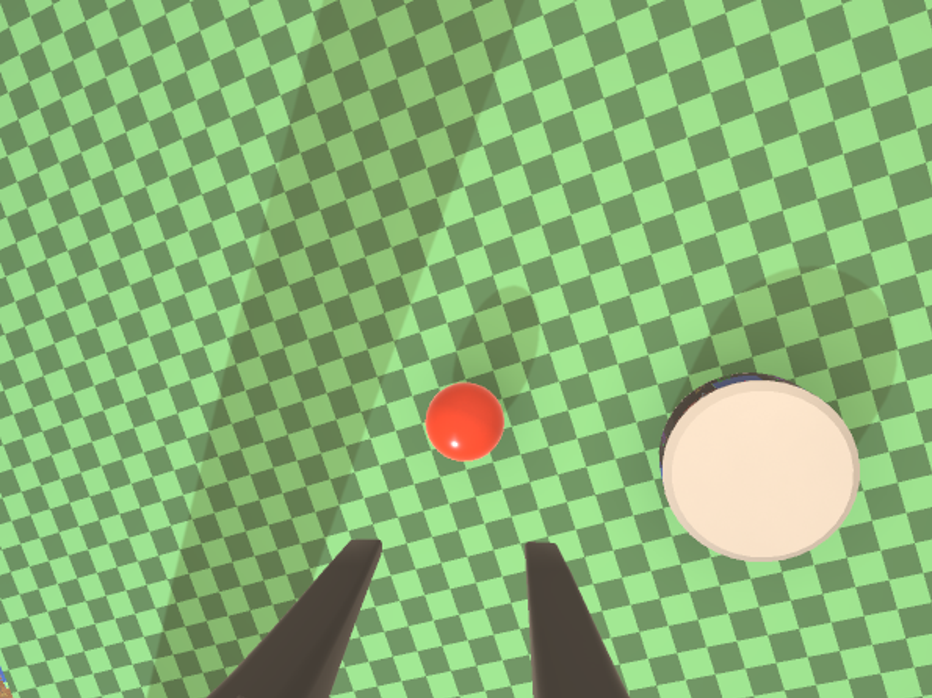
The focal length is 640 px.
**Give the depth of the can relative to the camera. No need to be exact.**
The can sits 288 mm from the camera.

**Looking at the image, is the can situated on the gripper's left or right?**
The lateral correction needed for the can is to the right.

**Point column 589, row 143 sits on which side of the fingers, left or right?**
Horizontally, point column 589, row 143 is offset from the gripper to the right.

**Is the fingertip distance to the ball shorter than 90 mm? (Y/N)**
N

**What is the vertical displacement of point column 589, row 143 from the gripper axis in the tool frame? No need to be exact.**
In tool coordinates, the vertical delta from the gripper's pointing axis to point column 589, row 143 is 112 mm up.

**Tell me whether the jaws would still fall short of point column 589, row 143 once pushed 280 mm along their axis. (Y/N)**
N

